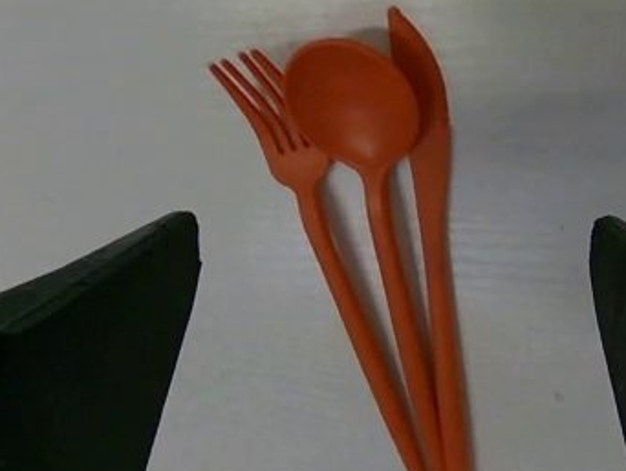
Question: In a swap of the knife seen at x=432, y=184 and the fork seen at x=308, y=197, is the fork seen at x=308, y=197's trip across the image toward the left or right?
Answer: right

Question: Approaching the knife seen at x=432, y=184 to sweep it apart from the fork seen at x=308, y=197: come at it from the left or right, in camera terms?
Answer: left

